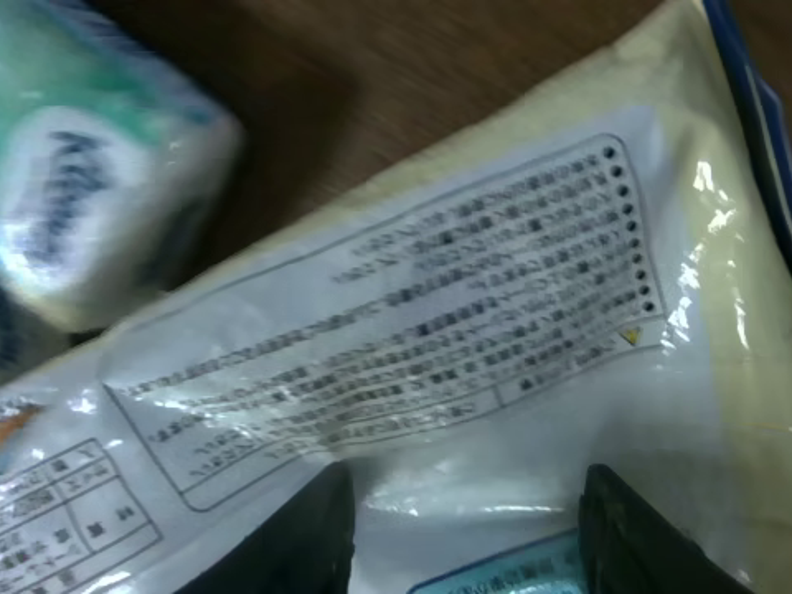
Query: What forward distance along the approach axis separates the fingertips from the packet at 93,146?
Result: Roughly 0.026 meters.
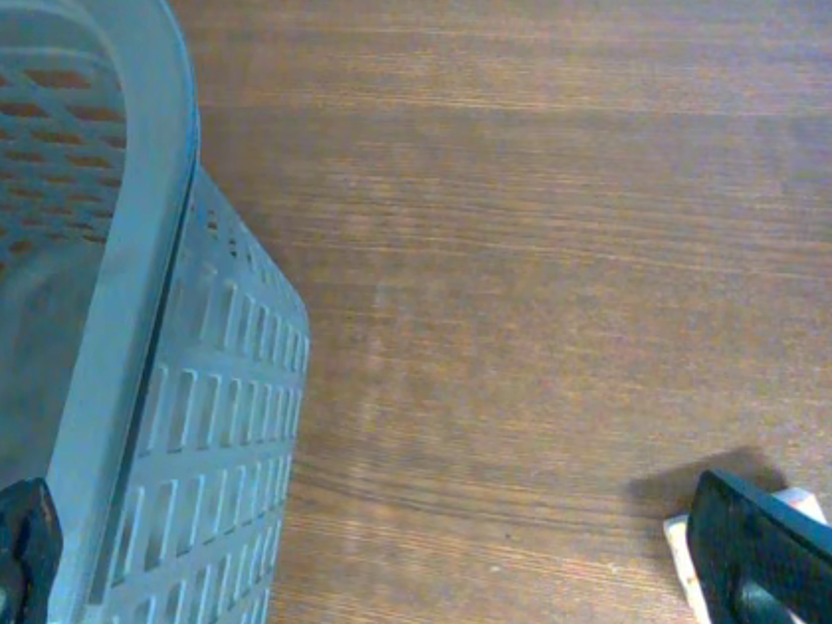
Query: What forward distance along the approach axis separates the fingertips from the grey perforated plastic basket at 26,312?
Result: Roughly 0.325 meters.
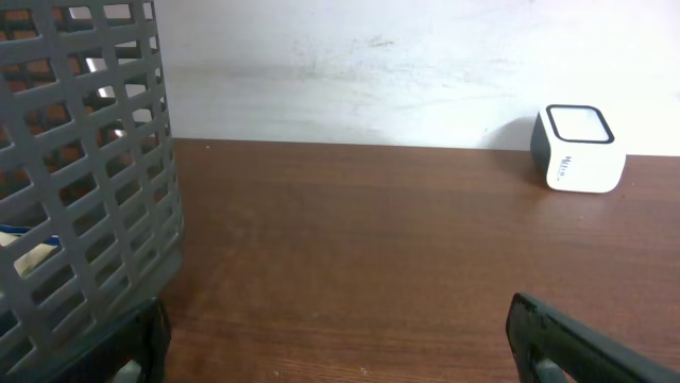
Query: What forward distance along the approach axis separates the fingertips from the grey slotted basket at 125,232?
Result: Roughly 0.145 meters.
